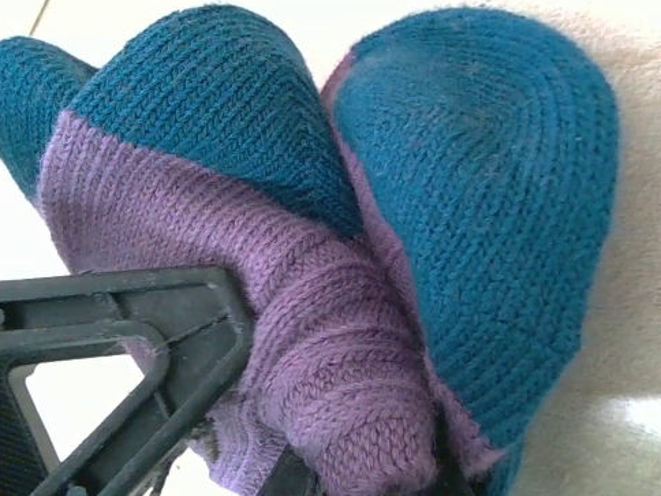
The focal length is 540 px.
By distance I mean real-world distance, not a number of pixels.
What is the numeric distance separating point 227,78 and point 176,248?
30 millimetres

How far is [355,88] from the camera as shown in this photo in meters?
0.093

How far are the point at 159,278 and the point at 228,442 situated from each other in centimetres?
3.4

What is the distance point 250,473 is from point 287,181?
53mm

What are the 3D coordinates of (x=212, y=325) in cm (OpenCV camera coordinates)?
(-1.9, 1.3, 9.0)

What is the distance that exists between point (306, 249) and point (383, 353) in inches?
0.82

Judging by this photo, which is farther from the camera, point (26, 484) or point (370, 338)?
point (26, 484)

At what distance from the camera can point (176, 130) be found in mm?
88

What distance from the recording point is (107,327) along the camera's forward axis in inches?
3.55

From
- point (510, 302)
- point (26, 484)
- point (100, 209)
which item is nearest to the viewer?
point (510, 302)

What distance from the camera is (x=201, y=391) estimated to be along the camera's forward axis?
8.7cm

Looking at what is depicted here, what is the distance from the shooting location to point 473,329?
7.5 cm

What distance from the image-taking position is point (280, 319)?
0.085m

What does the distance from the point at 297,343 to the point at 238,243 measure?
0.063 feet

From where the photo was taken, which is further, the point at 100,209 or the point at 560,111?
the point at 100,209

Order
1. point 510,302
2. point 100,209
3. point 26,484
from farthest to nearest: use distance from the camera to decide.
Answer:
point 26,484 → point 100,209 → point 510,302

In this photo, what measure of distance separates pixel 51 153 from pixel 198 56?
0.030m

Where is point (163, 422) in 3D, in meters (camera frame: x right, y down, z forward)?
(-0.027, 0.028, 0.087)

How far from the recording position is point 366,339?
0.081 meters

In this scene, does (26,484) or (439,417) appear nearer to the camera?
(439,417)

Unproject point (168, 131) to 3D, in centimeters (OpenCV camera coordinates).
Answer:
(-2.6, -1.9, 8.8)

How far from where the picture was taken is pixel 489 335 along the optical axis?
0.244ft

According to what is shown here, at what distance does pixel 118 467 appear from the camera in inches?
3.40
